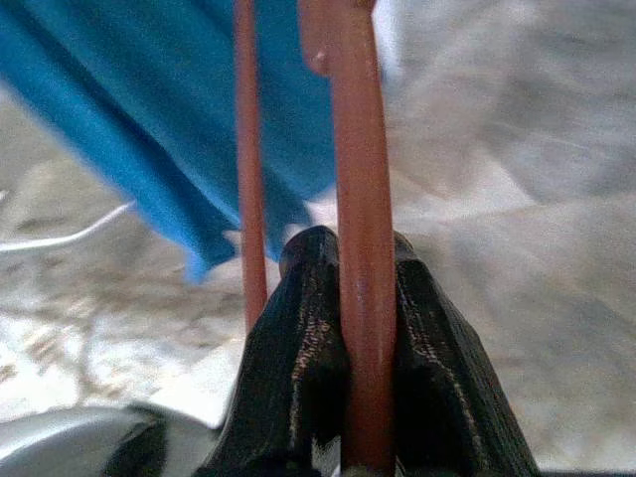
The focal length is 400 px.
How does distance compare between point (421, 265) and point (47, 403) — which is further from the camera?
point (47, 403)

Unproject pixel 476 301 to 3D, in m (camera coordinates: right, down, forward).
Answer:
(0.274, 0.117, 0.698)

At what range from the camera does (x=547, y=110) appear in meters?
0.81

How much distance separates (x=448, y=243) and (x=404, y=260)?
0.72 meters

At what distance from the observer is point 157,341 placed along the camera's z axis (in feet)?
2.88

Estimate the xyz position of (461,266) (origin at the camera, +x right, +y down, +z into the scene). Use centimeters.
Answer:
(26.0, 5.9, 73.0)

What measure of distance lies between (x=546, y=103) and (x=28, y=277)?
1.30 metres

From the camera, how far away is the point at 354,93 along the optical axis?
6.9 centimetres

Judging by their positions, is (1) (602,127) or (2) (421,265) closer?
(2) (421,265)

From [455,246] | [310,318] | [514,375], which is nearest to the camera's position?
[310,318]

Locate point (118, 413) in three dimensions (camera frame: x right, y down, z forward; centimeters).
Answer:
(-21.1, 19.0, 42.3)

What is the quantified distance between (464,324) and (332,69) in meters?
0.05

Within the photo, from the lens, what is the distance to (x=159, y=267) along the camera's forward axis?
0.94 m

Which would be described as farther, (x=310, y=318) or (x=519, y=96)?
(x=519, y=96)

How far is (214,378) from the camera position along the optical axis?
0.81 metres

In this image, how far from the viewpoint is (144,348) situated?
0.88m

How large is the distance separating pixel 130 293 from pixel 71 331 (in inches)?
6.98

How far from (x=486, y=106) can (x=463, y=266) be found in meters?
0.35

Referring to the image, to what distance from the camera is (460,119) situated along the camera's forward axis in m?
0.83

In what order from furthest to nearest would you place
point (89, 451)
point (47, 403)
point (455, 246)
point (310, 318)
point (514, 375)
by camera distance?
1. point (47, 403)
2. point (455, 246)
3. point (514, 375)
4. point (89, 451)
5. point (310, 318)

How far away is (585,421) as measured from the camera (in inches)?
23.23

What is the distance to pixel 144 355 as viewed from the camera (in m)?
0.88

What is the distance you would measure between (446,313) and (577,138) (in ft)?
2.94
